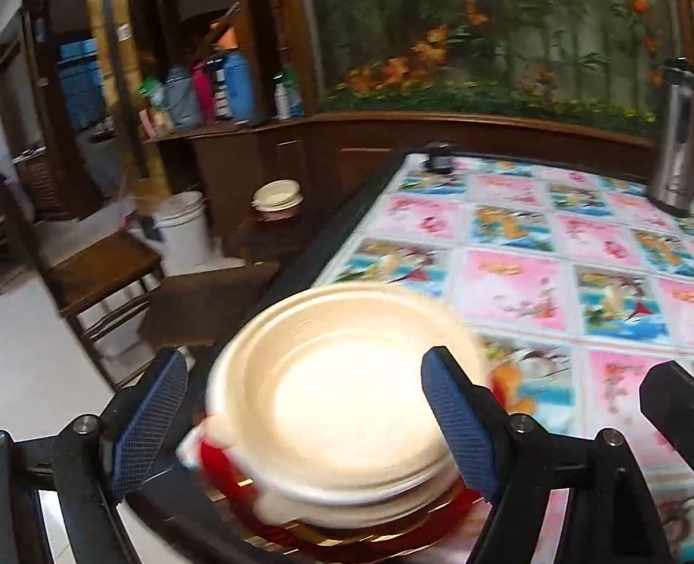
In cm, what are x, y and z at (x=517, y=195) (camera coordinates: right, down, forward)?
(30.9, -14.6, 56.9)

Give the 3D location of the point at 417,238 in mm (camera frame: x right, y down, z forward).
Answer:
(97, -58, 476)

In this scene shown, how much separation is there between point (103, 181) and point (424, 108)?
11.738 ft

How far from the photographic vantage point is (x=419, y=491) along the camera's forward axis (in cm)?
15.9

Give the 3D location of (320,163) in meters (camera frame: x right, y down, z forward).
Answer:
(-0.116, -0.550, 1.589)

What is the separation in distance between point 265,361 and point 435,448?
0.394 ft

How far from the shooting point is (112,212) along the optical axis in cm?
292.1

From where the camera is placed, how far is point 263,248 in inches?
44.27

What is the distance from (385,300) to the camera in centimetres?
23.3

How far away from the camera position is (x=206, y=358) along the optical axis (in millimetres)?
322

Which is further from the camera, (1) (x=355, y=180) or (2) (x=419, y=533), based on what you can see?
(1) (x=355, y=180)

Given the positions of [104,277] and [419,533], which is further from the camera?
[104,277]

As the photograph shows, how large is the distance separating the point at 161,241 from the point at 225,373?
229.7cm

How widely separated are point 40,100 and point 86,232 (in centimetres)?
148.7

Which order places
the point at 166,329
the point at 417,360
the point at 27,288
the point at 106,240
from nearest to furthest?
1. the point at 417,360
2. the point at 166,329
3. the point at 106,240
4. the point at 27,288

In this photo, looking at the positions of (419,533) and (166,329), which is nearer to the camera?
(419,533)

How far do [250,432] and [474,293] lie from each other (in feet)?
0.939

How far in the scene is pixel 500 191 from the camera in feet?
1.926

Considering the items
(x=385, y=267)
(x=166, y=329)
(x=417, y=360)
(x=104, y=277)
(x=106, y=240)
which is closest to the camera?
(x=417, y=360)

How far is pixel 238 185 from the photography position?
1.611 meters

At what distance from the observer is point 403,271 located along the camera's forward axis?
41.8cm

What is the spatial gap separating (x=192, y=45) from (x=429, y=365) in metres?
2.438

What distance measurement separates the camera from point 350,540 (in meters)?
0.155
